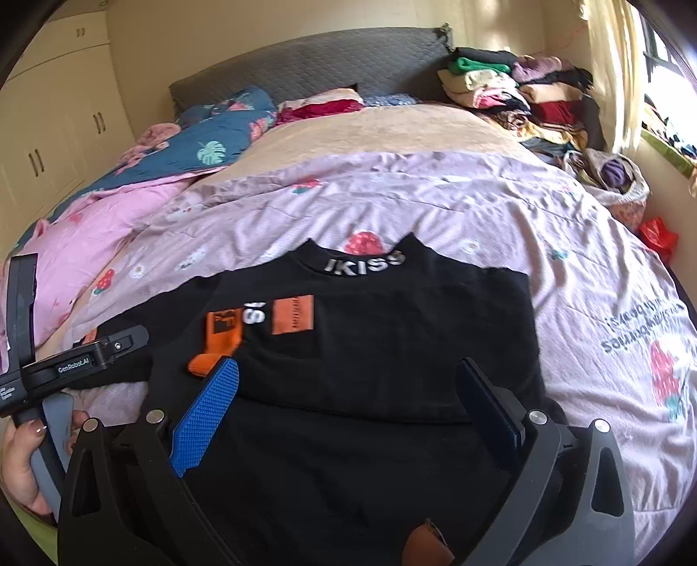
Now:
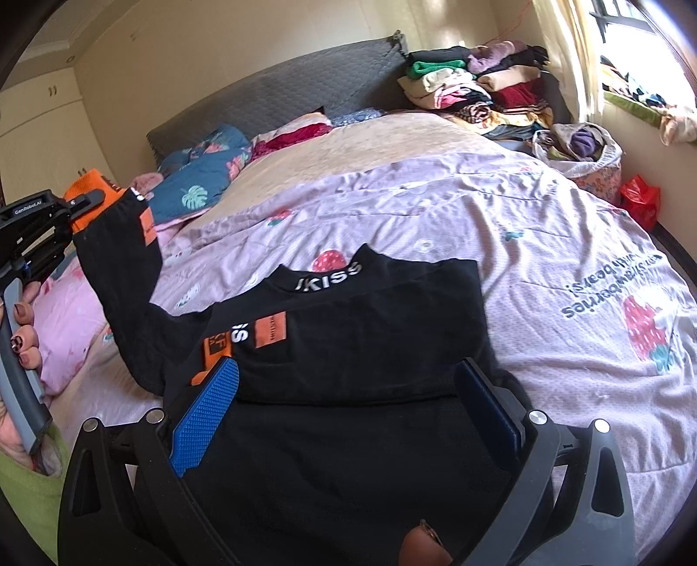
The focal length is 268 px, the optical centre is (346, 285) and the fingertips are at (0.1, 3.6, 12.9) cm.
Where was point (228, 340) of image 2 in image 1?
[238, 319]
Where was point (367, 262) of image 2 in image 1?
[412, 253]
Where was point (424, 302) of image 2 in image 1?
[472, 311]
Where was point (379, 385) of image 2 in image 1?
[421, 401]
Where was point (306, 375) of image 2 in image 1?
[334, 377]
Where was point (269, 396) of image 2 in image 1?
[286, 397]
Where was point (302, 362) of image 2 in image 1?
[329, 360]
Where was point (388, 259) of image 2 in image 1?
[435, 254]
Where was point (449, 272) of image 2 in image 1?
[501, 282]
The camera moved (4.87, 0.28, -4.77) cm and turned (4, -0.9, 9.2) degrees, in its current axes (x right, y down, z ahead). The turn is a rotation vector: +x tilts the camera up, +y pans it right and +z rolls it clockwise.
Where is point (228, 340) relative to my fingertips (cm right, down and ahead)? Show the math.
Same point in image 1: (238, 319)
Lens distortion: too large to triangulate
Estimated depth ≈ 31.8 cm
Right of the camera ≈ -15.3 cm
Down from the camera ≈ 7.1 cm
From the fingertips = (right, down, depth) - fingertips = (-15.3, 7.1, 31.8) - (0.1, 3.6, 12.9) = (-15.4, 3.5, 18.9) cm
Would closing now pinch that exact spot? no
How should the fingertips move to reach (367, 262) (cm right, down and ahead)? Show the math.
Same point in image 1: (412, 253)
Lens distortion: small
Corrected for the turn = (412, 253) rotated by (-4, 0.9, -9.2) degrees = (412, 261)
Shift in x = 412 - 367 = 45 px
Pixels from centre = 412 - 346 = 66 px
Depth = (focal length · move right - pixels from centre · move ahead) / shift = (268 · 4.87 - 66 · (-4.77)) / 45 = (1305.16 - (-314.82)) / 45 = 1619.98 / 45 = 36.0 cm
Right of the camera = (x - centre x) · depth / focal length = (367 - 346) · 36.0 / 268 = 2.8 cm
Down from the camera = (y - centre y) · depth / focal length = (262 - 285) · 36.0 / 268 = -3.1 cm
From the fingertips = (right, down, depth) - fingertips = (2.8, -3.1, 36.0) - (0.1, 3.6, 12.9) = (2.7, -6.7, 23.1) cm
Would closing now pinch that exact spot? no
